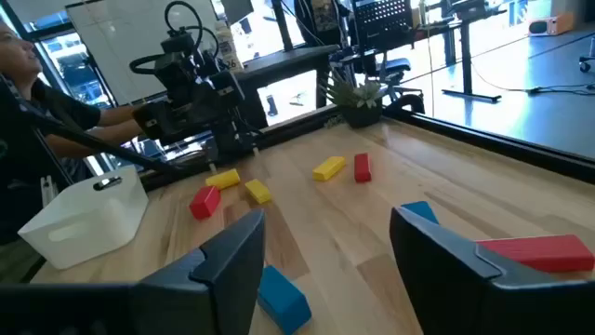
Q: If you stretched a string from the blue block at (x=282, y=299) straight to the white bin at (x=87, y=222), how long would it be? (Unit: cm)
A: Around 36.3 centimetres.
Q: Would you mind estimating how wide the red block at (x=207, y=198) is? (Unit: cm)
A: That'd be about 4.1 centimetres.
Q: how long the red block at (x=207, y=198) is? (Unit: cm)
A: I'd guess 6.5 centimetres.
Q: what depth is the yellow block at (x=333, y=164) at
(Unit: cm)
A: It's 53.1 centimetres away.
